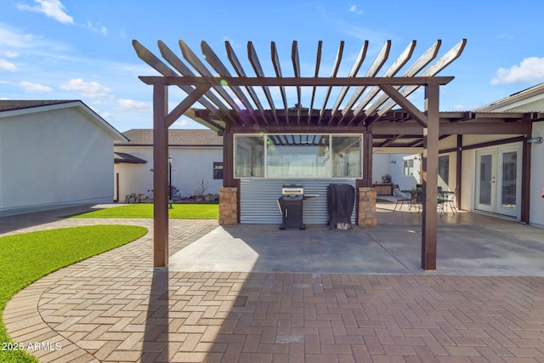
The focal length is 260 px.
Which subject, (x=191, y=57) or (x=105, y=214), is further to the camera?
(x=105, y=214)

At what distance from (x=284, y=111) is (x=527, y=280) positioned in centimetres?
484

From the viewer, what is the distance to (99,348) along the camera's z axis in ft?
6.48

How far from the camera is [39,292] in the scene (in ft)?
9.52

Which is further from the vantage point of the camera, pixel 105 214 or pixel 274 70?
pixel 105 214

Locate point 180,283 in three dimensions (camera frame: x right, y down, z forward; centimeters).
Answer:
(-109, 122, 315)

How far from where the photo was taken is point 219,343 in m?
2.03

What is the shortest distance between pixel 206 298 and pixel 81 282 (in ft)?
5.44

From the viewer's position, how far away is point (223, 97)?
4223 mm

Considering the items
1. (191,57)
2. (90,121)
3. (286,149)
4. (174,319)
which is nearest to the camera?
(174,319)

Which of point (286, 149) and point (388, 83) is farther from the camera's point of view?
point (286, 149)

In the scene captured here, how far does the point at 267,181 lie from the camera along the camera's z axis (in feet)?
22.7

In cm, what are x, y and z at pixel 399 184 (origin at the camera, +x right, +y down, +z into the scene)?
(759, 15, 1562)

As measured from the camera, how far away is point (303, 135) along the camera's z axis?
684 cm

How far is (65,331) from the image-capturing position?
2186mm

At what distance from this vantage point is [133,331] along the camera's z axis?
2178 millimetres

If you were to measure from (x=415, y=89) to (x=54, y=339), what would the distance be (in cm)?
484

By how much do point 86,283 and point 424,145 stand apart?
4727 millimetres

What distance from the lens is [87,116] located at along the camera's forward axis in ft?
39.8

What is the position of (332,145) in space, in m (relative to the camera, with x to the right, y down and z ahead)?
(1.58, -0.93, 6.87)

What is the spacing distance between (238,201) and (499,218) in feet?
24.3

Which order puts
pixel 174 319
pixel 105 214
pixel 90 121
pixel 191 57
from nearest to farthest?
pixel 174 319
pixel 191 57
pixel 105 214
pixel 90 121

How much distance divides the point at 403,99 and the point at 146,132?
18.4 metres
